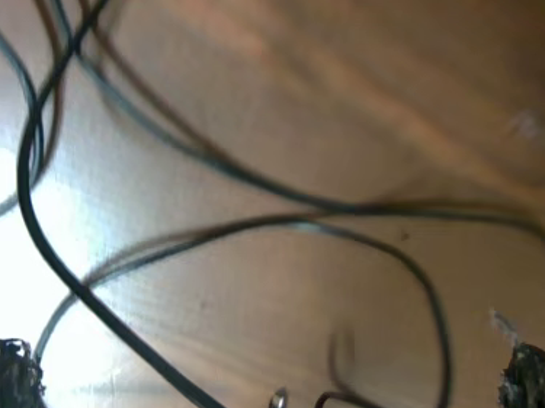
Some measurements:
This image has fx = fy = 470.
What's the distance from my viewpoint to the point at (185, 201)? 9.9 inches
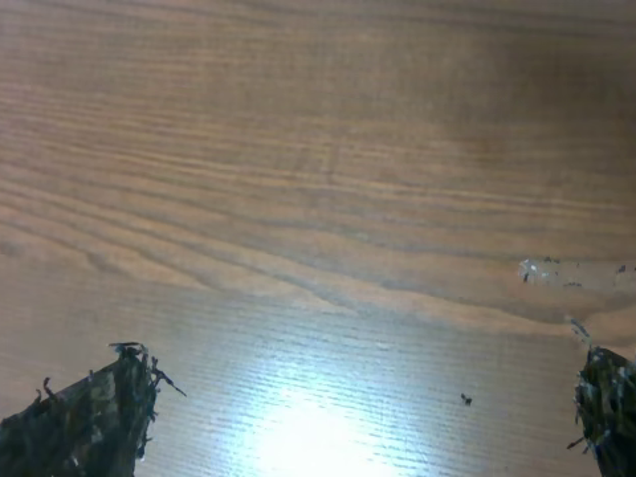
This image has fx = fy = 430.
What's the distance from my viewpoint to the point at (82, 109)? 13.5 inches
